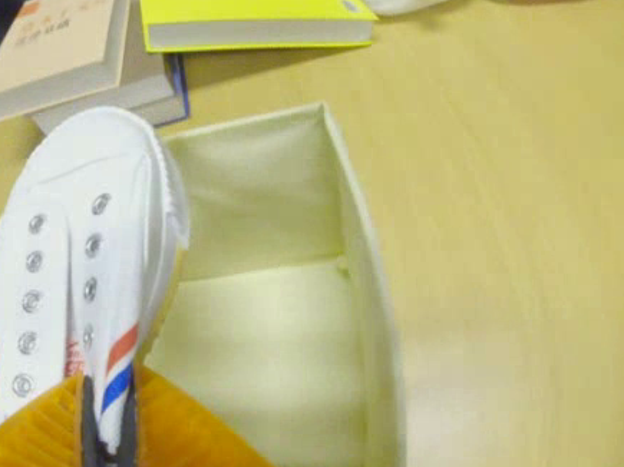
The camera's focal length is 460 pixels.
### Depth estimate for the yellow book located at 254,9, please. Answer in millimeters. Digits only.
447

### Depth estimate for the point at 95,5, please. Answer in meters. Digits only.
0.455

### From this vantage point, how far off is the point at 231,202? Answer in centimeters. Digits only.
29.3

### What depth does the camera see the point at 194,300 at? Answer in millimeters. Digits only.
364

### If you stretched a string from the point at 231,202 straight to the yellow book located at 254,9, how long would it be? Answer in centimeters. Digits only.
29.6

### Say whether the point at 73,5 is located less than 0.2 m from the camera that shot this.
no

